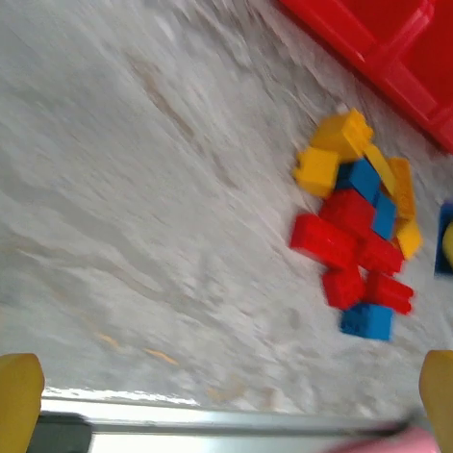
Operator: For a narrow frame that holds only half the photo, left or right, which half should go in so the yellow brick seen at x=344, y=134 is excluded?
Robot: left
Operator: A stop to keep the yellow brick seen at x=344, y=134 from being dragged toward the gripper should go on which side of the yellow brick seen at x=344, y=134, right or left, in the camera's view?
Robot: left
Operator: If this image were split down the middle into two tiles, which tile would hold the blue brick seen at x=357, y=175, left or right?
Robot: right
